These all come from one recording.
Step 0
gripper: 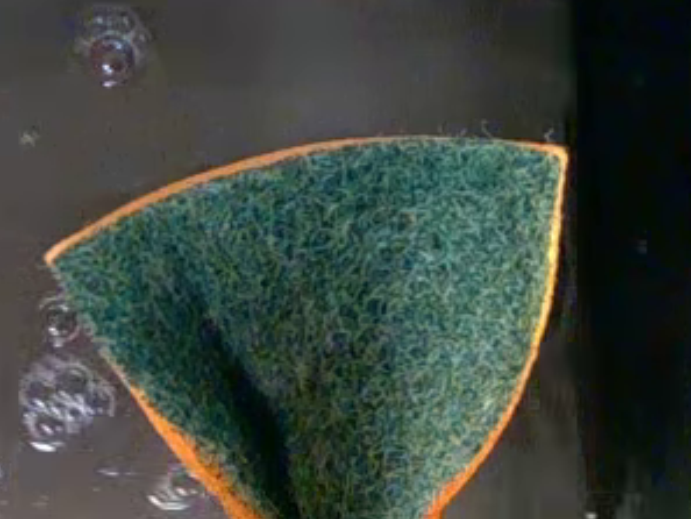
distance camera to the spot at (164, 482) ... 15.2 cm
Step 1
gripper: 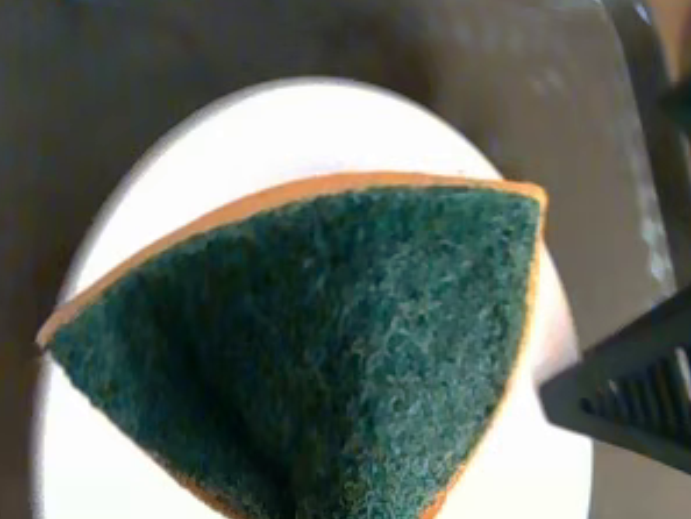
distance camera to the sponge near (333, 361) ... 8.2 cm
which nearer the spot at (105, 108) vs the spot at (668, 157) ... The spot at (105, 108)
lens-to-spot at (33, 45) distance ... 18.0 cm
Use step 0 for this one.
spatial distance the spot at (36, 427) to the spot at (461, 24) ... 11.8 cm
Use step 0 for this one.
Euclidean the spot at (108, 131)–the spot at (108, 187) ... 1.1 cm
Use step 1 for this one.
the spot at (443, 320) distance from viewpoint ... 8.5 cm
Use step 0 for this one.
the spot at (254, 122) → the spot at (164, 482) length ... 7.5 cm
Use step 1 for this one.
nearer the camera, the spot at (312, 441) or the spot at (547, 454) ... The spot at (312, 441)
